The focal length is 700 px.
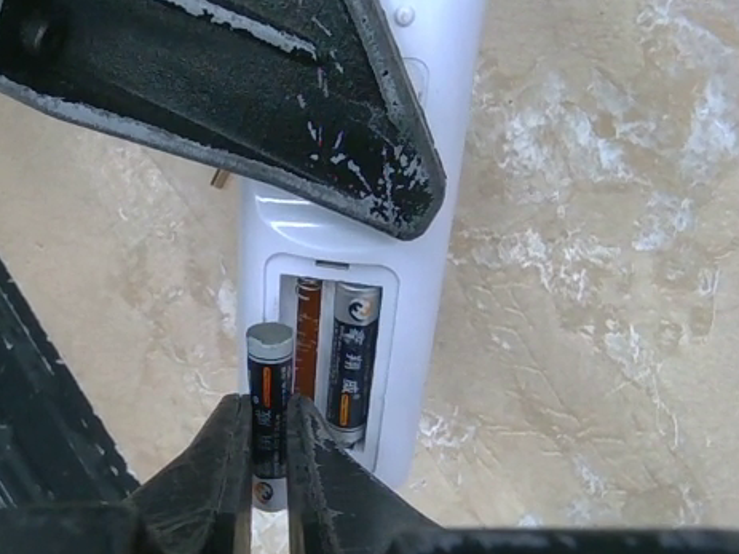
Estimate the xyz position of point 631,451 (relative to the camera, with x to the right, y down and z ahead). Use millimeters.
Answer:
(88, 59, 247)

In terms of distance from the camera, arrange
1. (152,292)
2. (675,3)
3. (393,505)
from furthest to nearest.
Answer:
(152,292)
(675,3)
(393,505)

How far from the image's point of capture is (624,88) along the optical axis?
23.5 cm

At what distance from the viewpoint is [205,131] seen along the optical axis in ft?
0.387

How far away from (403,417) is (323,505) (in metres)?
0.079

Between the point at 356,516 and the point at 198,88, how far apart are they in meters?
0.075

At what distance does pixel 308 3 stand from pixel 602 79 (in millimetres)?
154

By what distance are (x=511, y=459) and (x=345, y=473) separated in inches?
6.61

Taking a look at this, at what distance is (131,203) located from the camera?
0.255 m

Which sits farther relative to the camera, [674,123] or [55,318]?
[55,318]

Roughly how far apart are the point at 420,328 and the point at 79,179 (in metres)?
0.170

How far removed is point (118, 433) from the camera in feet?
0.871

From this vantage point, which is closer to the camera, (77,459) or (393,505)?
(393,505)

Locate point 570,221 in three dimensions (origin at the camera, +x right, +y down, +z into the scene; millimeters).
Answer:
(66, -18, 241)

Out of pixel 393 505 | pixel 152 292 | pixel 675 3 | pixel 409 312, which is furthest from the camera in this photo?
pixel 152 292

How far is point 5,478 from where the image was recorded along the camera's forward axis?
0.899ft

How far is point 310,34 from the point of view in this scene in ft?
0.365

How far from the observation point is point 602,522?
25.0cm

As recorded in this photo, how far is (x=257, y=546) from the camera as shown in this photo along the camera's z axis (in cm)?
26.5

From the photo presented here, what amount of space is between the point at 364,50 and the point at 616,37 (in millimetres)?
151

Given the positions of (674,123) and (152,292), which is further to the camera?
(152,292)

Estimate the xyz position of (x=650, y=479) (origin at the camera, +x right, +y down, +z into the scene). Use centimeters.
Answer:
(9.4, 6.9, 24.7)

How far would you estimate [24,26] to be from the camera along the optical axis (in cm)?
10.4
